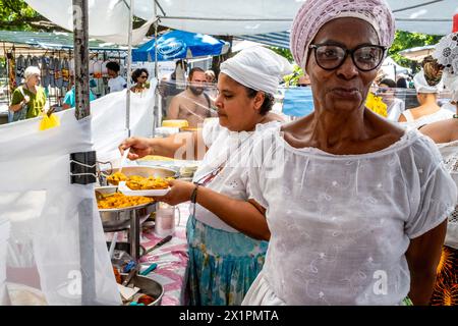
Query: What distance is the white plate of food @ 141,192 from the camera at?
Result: 169 cm
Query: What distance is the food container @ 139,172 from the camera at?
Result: 214 cm
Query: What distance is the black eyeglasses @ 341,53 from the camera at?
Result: 124 cm
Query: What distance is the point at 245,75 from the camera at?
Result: 178 cm
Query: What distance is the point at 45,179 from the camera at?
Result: 128 cm
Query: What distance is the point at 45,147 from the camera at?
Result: 128 cm
